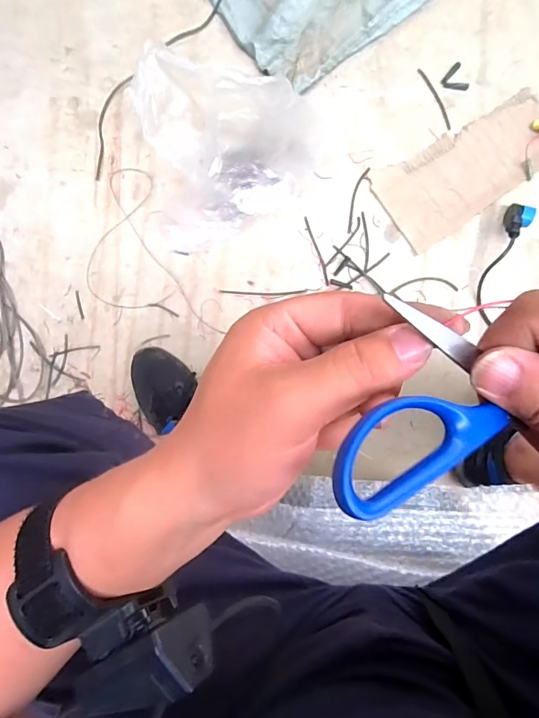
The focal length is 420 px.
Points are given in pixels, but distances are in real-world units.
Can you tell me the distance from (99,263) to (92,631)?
0.671 metres

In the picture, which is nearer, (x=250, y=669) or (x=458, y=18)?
(x=250, y=669)

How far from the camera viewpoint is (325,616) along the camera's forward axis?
35.8 cm

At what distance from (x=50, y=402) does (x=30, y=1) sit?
79.1 cm

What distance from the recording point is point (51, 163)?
29.95 inches

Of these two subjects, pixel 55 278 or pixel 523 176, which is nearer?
pixel 523 176

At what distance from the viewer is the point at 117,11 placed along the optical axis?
73.8cm

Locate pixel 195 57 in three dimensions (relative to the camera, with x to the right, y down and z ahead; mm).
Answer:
(-128, -520, 724)

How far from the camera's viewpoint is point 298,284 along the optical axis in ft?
2.356

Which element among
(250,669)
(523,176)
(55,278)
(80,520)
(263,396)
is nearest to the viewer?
(263,396)

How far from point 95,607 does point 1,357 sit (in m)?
0.720

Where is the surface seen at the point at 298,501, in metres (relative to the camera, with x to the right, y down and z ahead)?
(0.034, 0.170, 0.499)

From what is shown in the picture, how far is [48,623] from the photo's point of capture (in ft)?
0.572

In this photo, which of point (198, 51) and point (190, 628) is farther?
point (198, 51)

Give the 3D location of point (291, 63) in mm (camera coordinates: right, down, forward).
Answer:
(36, -490, 696)

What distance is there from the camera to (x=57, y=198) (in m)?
0.757

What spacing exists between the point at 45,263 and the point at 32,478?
0.583 meters

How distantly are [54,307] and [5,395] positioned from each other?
186mm

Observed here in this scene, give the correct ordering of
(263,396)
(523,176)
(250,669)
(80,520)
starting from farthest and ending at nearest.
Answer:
1. (523,176)
2. (250,669)
3. (80,520)
4. (263,396)

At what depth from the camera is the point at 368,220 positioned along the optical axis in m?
0.712

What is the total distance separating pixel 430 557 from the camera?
47.2 centimetres

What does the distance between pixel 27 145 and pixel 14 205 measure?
0.110 meters

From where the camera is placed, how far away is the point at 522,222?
664mm
